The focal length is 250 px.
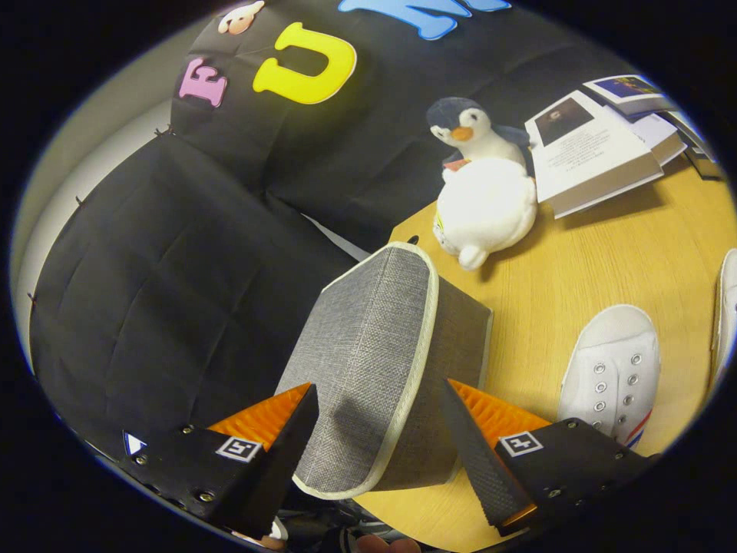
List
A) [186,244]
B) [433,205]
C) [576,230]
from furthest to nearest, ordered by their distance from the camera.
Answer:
1. [186,244]
2. [433,205]
3. [576,230]

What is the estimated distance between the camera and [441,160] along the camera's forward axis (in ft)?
2.01

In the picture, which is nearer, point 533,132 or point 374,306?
point 374,306

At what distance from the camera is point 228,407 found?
75.3cm

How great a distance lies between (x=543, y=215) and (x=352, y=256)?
3.334ft

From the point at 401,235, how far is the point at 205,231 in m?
0.85

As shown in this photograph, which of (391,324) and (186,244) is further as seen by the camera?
(186,244)

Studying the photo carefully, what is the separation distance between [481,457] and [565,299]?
0.772 ft

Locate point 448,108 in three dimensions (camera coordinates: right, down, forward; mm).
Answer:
(117, -295, 286)

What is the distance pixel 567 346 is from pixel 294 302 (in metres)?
1.00

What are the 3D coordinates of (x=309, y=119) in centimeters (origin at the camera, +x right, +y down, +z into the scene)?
(-19.7, -58.3, 64.7)

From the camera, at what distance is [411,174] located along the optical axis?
2.316ft

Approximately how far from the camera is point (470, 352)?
0.24 metres

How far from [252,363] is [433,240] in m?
0.84

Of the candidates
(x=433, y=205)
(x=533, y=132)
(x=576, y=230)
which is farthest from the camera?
(x=433, y=205)

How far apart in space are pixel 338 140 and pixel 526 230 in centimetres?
67.1

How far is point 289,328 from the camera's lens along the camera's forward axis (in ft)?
3.27

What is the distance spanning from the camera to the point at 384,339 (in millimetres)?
176

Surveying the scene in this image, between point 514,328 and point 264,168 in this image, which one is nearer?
point 514,328

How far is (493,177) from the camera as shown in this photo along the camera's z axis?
0.28 meters

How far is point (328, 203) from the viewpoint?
1.01m

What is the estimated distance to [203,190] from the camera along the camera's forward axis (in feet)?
3.16

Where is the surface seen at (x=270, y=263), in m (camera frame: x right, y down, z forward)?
(-0.426, -0.066, 1.040)
